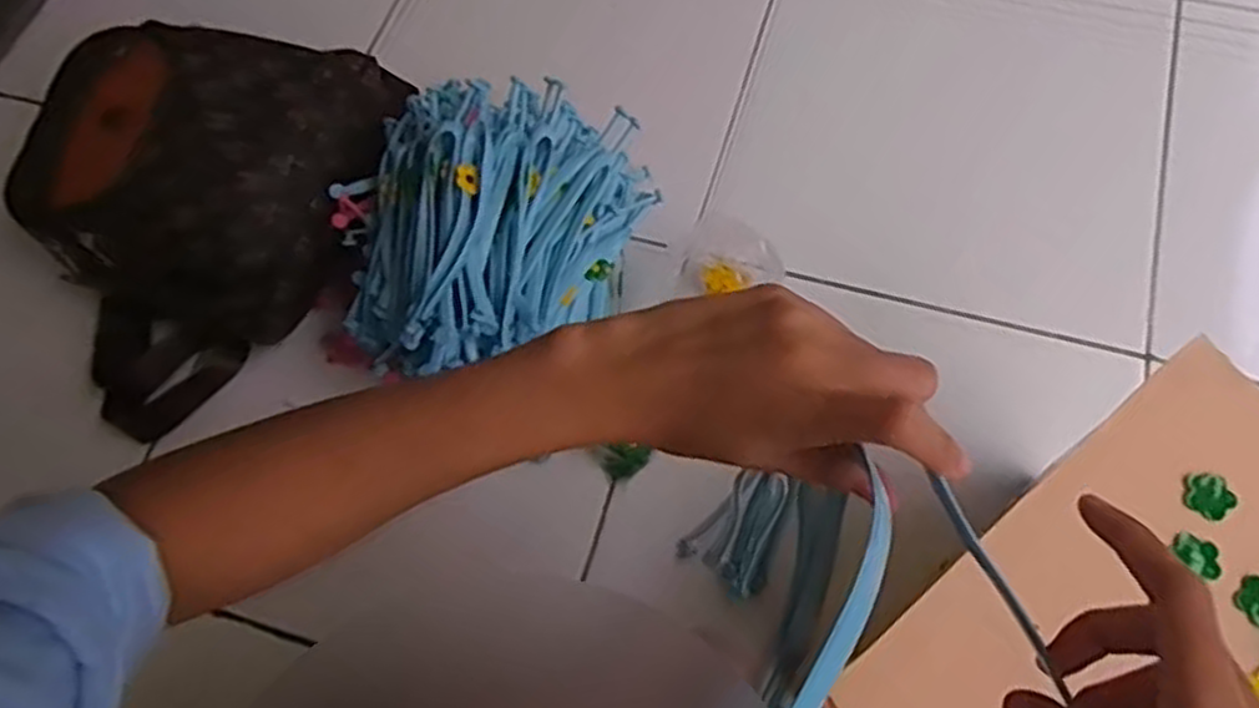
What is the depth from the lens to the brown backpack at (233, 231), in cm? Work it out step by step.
Edges: (150, 21), (150, 445)
Physical size parallel to the image plane: about 36.8 cm
Size in pixels = 445 - 21 = 424 px
Focal length: about 880 px
Depth = focal length * physical size / size in pixels = 880 * 36.8 / 424 = 76.4 cm
